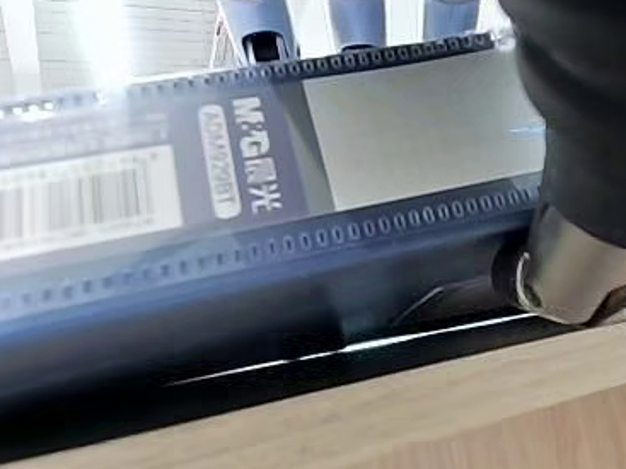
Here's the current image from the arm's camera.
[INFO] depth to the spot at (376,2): 5.6 inches
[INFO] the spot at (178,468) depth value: 4.0 inches
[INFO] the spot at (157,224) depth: 4.1 inches
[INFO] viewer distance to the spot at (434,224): 4.2 inches
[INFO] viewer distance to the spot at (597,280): 3.5 inches
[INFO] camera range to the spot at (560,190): 3.3 inches
